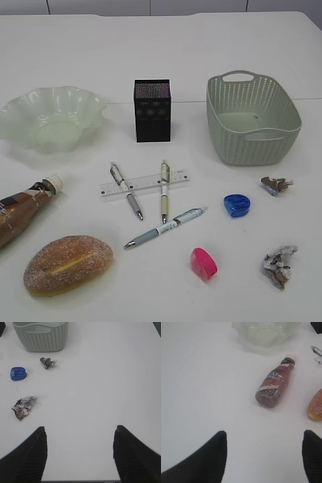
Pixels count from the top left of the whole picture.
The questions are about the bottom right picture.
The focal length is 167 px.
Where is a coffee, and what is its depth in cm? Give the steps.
Location: (274, 387)
Edge pixels: (267, 375), (287, 387)
Size in pixels = √((287 − 267)² + (387 − 375)²) = 23 px
Actual size ≈ 5.7 cm
Distance from the camera = focal length × actual size ÷ size in pixels = 167 × 5.7 ÷ 23 = 41.4 cm
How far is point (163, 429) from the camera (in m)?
0.393
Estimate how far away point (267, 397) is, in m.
0.372
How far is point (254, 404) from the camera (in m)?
0.420
